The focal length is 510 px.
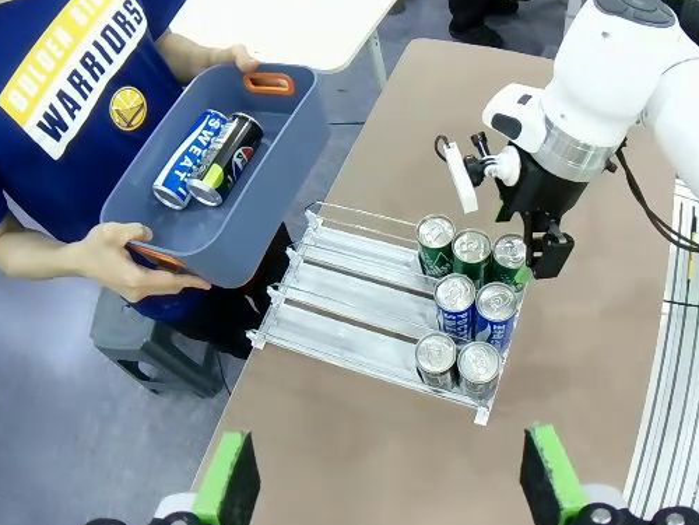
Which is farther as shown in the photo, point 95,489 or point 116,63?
point 95,489

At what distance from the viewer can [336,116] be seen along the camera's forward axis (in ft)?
7.38

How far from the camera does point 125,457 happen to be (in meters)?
1.68

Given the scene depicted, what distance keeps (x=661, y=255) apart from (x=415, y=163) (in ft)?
1.50

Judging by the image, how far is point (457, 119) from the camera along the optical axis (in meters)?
0.92

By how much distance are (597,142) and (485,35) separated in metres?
2.10

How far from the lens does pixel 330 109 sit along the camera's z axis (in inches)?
89.68

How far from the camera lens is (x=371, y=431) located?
0.69 meters

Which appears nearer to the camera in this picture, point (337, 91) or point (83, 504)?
point (83, 504)

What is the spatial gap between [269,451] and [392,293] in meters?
0.30

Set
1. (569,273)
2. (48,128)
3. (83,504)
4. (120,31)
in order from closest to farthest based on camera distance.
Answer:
1. (48,128)
2. (120,31)
3. (569,273)
4. (83,504)

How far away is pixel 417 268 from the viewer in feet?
2.57

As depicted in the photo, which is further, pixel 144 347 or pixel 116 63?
pixel 144 347

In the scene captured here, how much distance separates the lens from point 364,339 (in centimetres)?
74.9

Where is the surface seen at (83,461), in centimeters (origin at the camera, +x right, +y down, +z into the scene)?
(-107.0, 76.6, 169.8)

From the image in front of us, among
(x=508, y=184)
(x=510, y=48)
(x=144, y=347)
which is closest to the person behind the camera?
(x=508, y=184)

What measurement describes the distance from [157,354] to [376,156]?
96.3cm

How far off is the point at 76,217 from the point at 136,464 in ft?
4.44

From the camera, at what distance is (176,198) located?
604mm

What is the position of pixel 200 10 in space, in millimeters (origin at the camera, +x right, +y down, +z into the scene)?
(-454, -749, 1336)

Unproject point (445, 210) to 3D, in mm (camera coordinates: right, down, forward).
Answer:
(159, -87, 830)

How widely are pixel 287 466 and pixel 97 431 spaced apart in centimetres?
144.2

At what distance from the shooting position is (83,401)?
1824 mm
